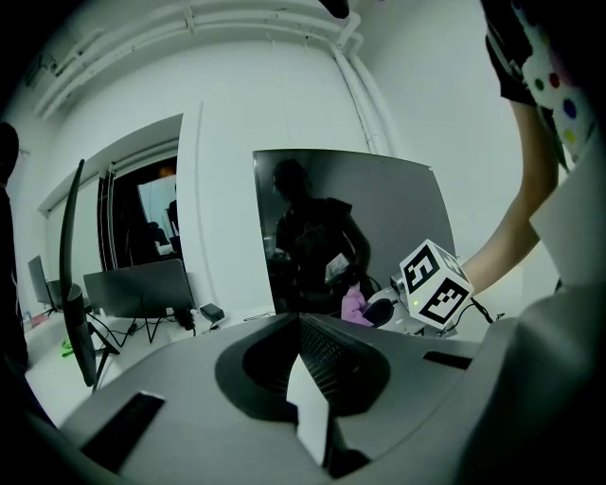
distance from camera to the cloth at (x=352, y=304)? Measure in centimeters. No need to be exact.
23 centimetres.
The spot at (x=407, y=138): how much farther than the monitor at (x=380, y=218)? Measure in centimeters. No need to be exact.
42 centimetres.
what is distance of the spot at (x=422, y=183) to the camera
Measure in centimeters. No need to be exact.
37 centimetres.
